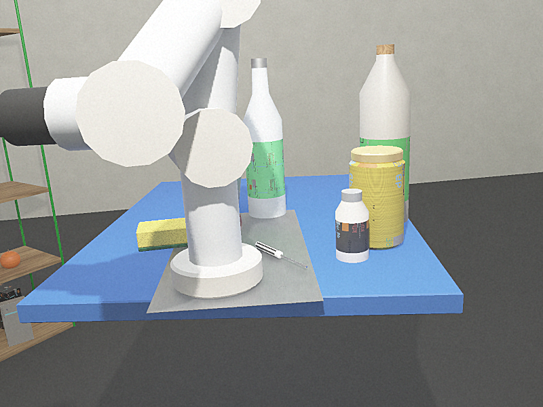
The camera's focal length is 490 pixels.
| the surface at <267, 199> → the bottle at <265, 149> length | 9.7 centimeters |
| est. distance the sponge at <161, 235> to the jar at <381, 192> | 36.2 centimeters |
| the jar at <381, 192> camera distance | 73.3 centimeters |
